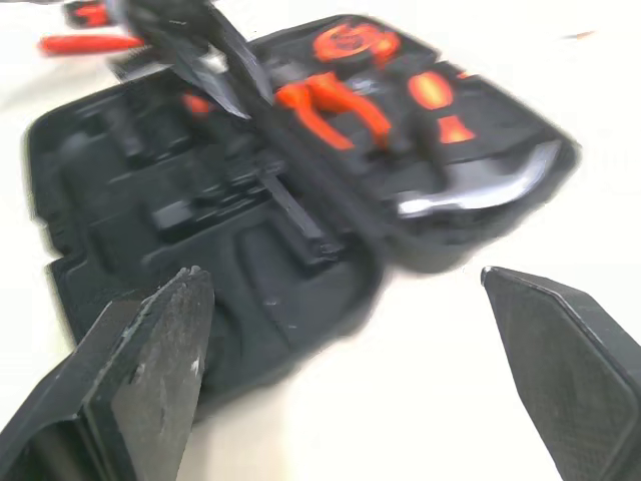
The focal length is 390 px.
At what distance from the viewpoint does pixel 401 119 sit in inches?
10.38

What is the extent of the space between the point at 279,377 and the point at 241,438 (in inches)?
1.15

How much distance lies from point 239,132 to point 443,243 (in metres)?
0.148

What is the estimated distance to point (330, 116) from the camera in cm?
27.4

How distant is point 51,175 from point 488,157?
0.880ft

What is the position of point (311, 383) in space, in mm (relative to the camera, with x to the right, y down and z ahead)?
(-4, 64, 179)

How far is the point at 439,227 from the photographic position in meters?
0.211

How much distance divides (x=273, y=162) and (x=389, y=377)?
0.465ft

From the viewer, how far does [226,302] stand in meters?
0.185

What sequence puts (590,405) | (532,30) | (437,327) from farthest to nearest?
(532,30) → (437,327) → (590,405)

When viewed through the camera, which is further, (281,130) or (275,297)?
(281,130)

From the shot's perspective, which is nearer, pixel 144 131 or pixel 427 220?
pixel 427 220

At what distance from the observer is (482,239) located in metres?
0.201

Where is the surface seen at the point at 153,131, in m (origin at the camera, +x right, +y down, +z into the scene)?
(-0.117, -0.078, 0.272)

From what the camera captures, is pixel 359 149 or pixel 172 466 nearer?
pixel 172 466

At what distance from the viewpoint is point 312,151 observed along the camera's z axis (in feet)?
0.785

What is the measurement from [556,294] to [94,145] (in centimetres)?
29.8

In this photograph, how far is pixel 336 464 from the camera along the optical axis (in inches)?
6.23

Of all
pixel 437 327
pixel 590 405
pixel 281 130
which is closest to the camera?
pixel 590 405

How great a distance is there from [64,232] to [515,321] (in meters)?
0.220

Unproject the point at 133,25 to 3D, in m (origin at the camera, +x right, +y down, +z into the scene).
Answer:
(-0.119, -0.138, 0.246)

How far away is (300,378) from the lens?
0.591 ft

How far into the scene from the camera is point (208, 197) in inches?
8.99
